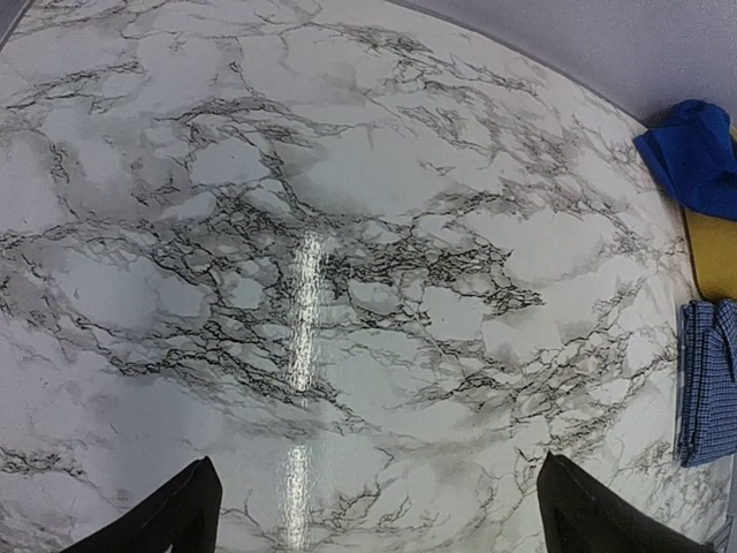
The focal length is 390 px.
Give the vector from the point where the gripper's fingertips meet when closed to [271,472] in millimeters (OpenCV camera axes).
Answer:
(-71, 72, 139)

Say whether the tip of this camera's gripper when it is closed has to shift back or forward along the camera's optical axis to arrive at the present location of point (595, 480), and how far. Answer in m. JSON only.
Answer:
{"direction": "back", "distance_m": 0.020}

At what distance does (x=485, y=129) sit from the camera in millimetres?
354

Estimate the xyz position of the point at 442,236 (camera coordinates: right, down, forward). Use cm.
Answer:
(5.4, -3.9, 31.1)

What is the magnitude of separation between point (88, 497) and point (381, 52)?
1.456ft

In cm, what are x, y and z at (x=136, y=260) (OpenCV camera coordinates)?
(-16.1, -1.6, 22.8)

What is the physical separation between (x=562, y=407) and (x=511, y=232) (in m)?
0.171

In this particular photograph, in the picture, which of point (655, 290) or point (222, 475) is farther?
point (655, 290)

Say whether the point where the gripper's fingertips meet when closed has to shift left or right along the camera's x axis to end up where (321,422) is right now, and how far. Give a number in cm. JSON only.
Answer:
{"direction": "left", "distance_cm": 3.7}

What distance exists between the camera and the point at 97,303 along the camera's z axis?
0.213 meters

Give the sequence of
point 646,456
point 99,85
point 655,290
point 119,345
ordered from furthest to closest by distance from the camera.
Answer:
point 655,290
point 646,456
point 99,85
point 119,345

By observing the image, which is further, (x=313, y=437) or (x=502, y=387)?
(x=502, y=387)

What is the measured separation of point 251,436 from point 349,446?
0.221 ft

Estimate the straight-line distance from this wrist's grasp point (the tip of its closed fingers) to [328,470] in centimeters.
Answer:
17.2

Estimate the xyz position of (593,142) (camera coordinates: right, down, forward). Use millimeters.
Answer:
(281, -183, 424)

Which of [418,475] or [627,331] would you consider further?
[627,331]

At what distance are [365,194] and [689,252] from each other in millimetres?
532

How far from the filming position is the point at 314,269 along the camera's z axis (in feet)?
0.885

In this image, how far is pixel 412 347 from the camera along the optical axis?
283mm

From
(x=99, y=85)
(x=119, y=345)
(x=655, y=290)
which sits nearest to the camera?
(x=119, y=345)

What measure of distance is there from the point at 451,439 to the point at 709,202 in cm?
48.3

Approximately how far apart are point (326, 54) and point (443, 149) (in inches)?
5.47

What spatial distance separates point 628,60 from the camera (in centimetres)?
40.3

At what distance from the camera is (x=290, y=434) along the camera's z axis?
0.241 meters

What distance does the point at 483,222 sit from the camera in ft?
1.078

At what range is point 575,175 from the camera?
0.392m

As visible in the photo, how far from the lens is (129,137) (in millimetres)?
239
